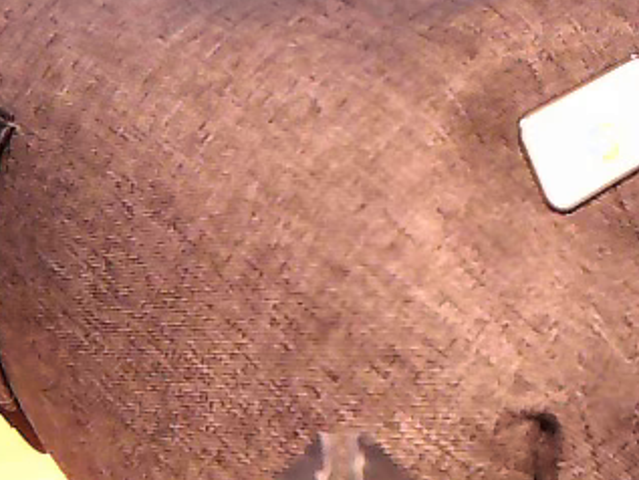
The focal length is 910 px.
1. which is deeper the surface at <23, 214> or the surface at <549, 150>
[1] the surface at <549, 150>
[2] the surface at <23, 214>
[2]
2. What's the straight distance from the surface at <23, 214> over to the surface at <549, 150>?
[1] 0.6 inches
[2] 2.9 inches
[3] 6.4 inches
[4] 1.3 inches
[3]
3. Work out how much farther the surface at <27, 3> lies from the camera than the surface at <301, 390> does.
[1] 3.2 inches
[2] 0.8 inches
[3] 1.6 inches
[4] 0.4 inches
[1]
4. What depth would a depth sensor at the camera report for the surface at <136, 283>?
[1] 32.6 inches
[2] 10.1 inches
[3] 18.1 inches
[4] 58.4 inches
[2]
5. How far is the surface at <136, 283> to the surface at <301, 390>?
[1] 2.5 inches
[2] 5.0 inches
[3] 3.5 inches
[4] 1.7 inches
[1]
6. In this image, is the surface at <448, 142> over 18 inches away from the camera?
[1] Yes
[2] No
[2]
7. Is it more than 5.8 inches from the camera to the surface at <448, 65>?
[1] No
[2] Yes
[2]
